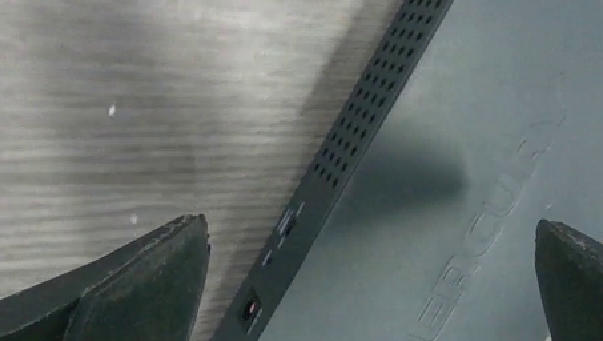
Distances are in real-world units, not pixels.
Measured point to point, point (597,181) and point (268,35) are 11.4 centimetres apart.
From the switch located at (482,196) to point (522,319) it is 5.0 centimetres.
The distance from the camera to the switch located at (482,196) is 16.3 centimetres.
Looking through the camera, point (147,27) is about 14.8 centimetres away.
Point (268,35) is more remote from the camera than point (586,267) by 5.3 centimetres.
